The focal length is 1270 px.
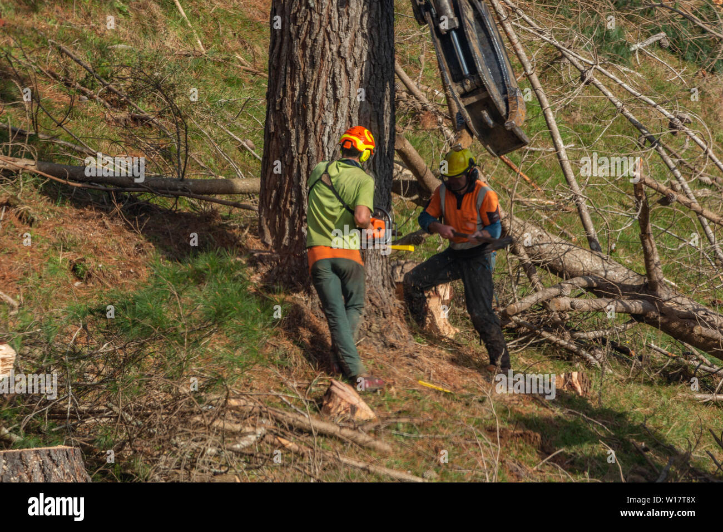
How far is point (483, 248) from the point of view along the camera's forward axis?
1195 cm

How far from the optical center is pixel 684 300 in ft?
45.4

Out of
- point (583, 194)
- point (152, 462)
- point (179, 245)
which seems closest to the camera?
point (152, 462)

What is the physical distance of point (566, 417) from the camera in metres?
10.8

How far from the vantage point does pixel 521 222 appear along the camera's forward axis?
15.0m

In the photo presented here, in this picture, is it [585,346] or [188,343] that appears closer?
[188,343]

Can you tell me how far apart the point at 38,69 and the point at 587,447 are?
987 centimetres

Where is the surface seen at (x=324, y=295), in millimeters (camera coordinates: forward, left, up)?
(10273, 299, -236)

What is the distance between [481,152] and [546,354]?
7.42 meters

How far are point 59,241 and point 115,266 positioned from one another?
663 mm

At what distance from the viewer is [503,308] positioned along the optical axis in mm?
13180

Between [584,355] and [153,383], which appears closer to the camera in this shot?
[153,383]

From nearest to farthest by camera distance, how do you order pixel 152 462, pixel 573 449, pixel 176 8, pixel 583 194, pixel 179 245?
1. pixel 152 462
2. pixel 573 449
3. pixel 179 245
4. pixel 583 194
5. pixel 176 8

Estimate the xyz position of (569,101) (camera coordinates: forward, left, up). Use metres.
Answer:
(15.20, -2.49, 1.97)

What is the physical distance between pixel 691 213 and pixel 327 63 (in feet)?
39.1

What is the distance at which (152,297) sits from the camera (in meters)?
10.9

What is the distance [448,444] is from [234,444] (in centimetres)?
165

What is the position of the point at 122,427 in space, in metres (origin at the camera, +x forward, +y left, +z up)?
(8.53, 1.60, -1.08)

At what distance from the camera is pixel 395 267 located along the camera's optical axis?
14008 mm

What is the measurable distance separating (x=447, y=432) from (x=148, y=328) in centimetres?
263

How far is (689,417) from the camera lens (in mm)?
12312

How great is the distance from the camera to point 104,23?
61.8ft
